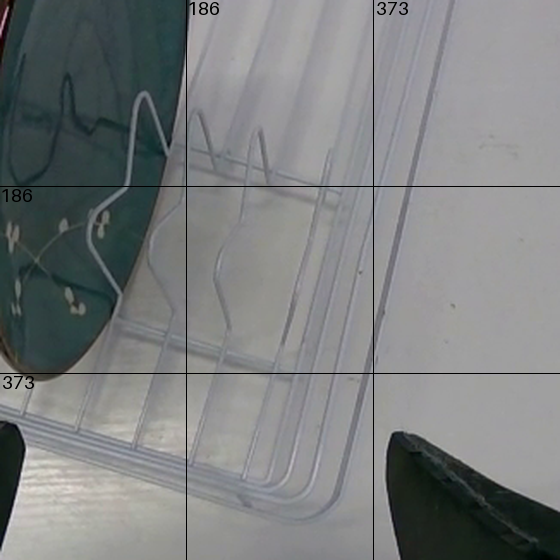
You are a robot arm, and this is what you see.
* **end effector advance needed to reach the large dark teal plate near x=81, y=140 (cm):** 15
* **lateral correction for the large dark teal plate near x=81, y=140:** left
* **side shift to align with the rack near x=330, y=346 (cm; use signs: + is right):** 6
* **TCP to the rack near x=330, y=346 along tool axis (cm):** 18
